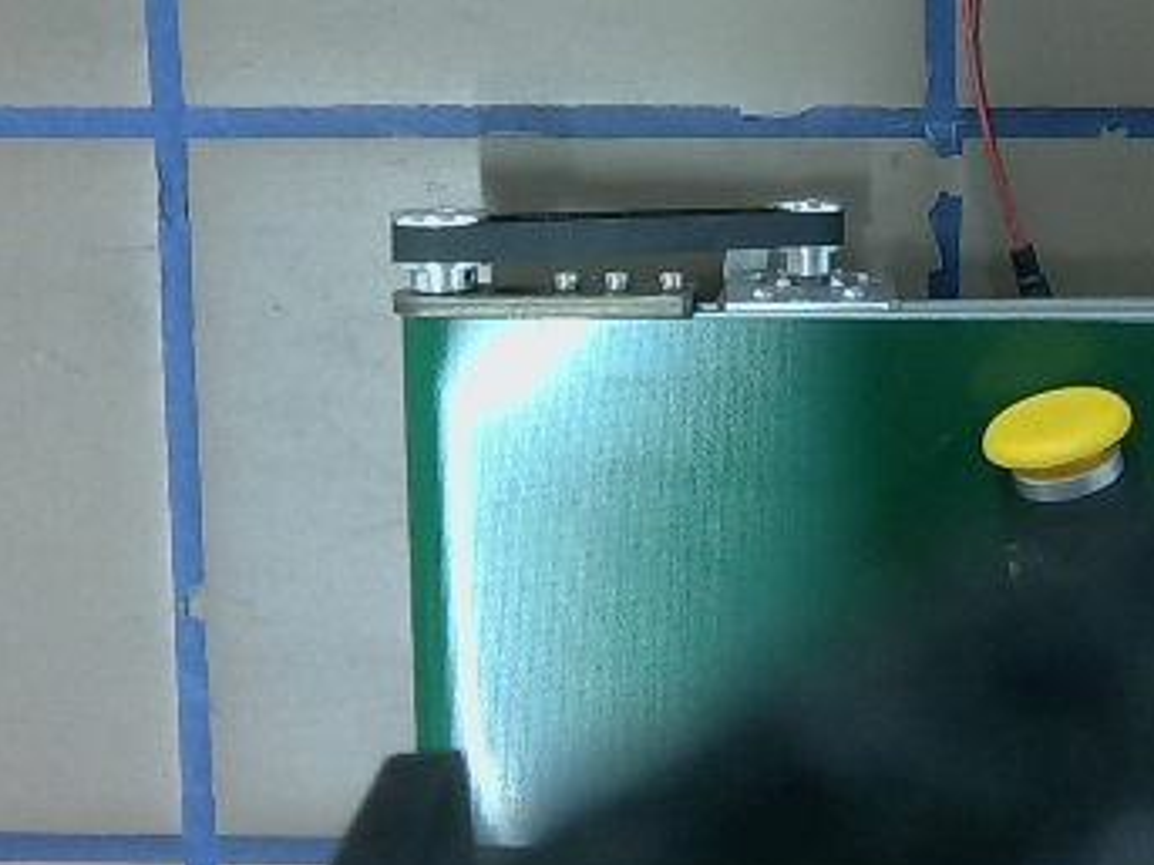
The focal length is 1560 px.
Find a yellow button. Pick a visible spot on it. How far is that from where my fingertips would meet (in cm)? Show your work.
Where the fingertips would meet: at (931, 778), depth ≈ 16.0 cm
Yellow button: at (1064, 432), depth ≈ 41.4 cm
Forward = object depth - fingertip depth = 41.4 - 16.0 = 25.4 cm
Right of the fingertips ≈ 5.5 cm
Down from the fingertips ≈ -0.1 cm
Straight-line distance = √(forward² + right² + down²) = √(25.4² + 5.5² + (-0.1)²) = 26.0 cm
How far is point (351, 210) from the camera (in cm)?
48.7
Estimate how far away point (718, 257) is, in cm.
44.1
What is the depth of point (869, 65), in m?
0.48
